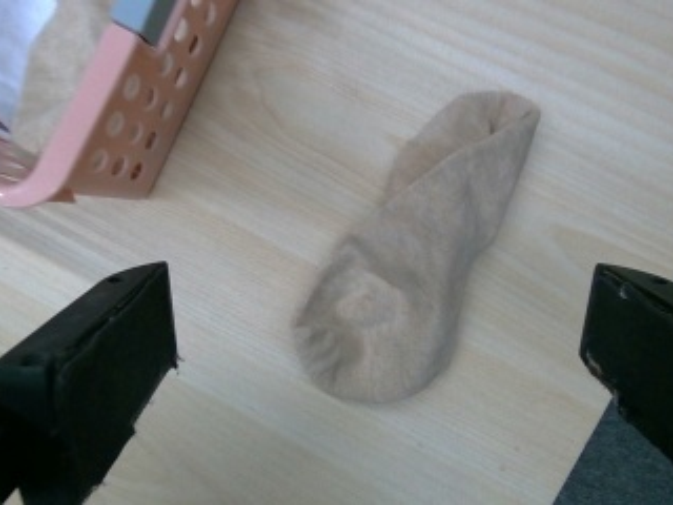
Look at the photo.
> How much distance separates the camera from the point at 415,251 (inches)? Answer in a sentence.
The picture puts the point at 415,251 at a depth of 7.6 inches.
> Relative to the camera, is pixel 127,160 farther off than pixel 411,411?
No.
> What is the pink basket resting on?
A light wood-grain surface.
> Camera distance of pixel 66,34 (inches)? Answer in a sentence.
Pixel 66,34 lies at roughly 7.4 inches from the camera.
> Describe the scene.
A beige sock lies on a light wood-grain surface between two black gripper fingers. A pink basket with round holes, holding some fabric, sits at the upper left. A dark grey area shows at the lower right corner.
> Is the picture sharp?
No, it's somewhat soft and blurry.
